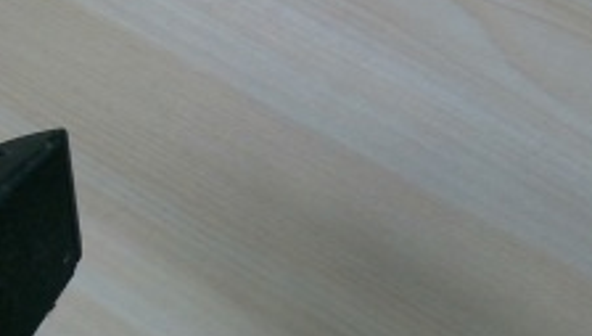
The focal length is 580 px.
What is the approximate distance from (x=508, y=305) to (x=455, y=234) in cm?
2.5

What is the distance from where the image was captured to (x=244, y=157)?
0.188m

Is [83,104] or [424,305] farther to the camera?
[83,104]

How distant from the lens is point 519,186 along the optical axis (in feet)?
0.596

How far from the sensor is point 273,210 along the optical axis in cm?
18.4

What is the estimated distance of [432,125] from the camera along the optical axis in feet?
0.616

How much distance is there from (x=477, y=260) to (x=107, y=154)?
0.403 feet

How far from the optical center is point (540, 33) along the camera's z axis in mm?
194

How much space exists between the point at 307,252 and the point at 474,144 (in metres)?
0.064

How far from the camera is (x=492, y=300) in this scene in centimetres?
17.4

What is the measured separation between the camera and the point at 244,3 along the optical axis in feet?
0.663

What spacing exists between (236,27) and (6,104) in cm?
8.4

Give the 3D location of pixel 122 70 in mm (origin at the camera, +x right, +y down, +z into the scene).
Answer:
(-60, -34, 198)

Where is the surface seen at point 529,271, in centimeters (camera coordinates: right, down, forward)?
(7.1, 3.1, 17.5)

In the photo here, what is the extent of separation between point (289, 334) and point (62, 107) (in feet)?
0.351

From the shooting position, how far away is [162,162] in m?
0.189

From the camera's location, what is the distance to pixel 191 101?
7.63 inches

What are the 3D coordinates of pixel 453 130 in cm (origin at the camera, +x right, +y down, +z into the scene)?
(5.2, -1.2, 18.7)

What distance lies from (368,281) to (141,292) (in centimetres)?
6.9

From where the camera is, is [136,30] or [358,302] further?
[136,30]
